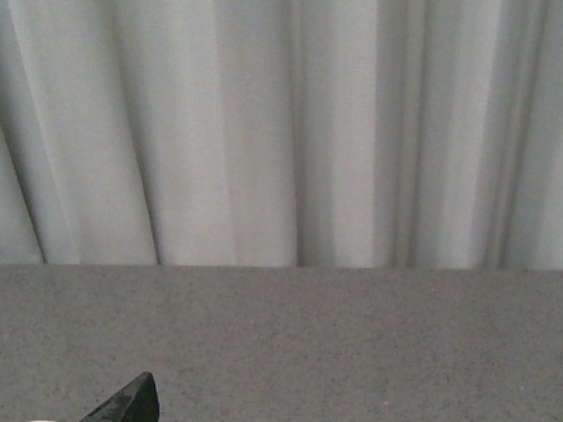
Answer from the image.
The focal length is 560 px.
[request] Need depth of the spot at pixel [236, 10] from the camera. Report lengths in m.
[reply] ~0.567 meters
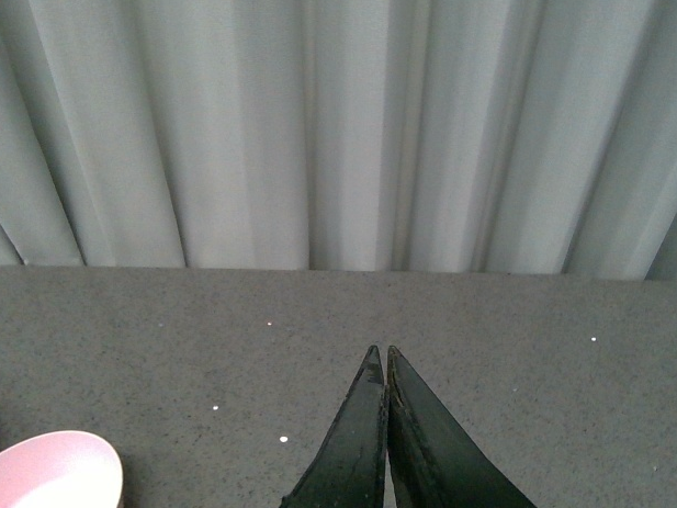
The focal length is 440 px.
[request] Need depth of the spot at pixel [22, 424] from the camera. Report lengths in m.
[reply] ~0.400 meters
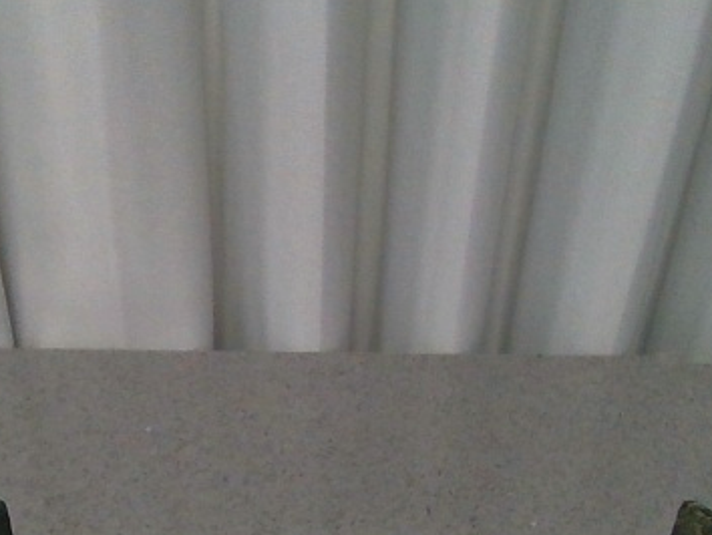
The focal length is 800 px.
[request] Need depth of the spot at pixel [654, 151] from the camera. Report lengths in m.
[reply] ~0.650 meters
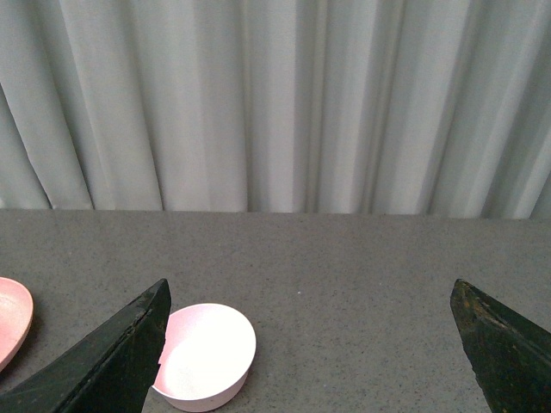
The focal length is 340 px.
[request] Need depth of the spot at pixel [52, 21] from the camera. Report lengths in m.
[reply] ~0.540 meters
